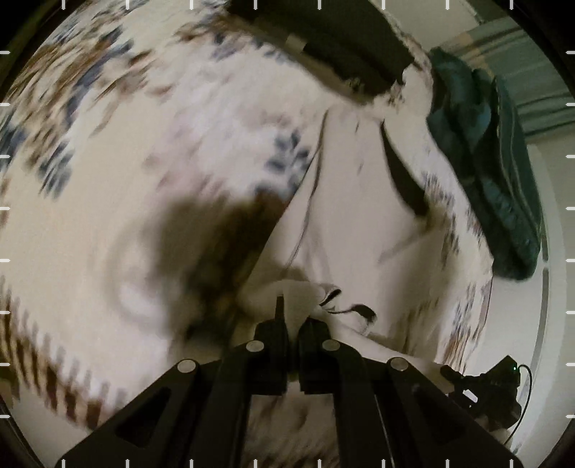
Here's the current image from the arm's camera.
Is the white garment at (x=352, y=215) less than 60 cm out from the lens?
yep

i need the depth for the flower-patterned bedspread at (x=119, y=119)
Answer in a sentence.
The camera is separated from the flower-patterned bedspread at (x=119, y=119) by 16.1 cm.

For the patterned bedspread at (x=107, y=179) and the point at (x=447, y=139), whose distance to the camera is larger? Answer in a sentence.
For the patterned bedspread at (x=107, y=179) versus the point at (x=447, y=139), the deeper object is the point at (x=447, y=139).

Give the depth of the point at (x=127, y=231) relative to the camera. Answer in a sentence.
From where the picture was taken, the point at (x=127, y=231) is about 16.8 cm away.

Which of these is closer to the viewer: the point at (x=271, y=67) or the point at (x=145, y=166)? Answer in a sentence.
Weighing the point at (x=271, y=67) against the point at (x=145, y=166) for camera distance, the nearer is the point at (x=145, y=166).

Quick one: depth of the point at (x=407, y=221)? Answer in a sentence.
From where the picture was taken, the point at (x=407, y=221) is about 34.5 cm away.

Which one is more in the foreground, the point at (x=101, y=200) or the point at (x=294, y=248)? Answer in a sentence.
Out of the point at (x=101, y=200) and the point at (x=294, y=248), closest to the camera is the point at (x=101, y=200).

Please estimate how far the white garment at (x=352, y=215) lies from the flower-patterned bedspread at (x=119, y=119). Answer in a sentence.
The flower-patterned bedspread at (x=119, y=119) lies at a distance from the white garment at (x=352, y=215) of about 32.2 cm.

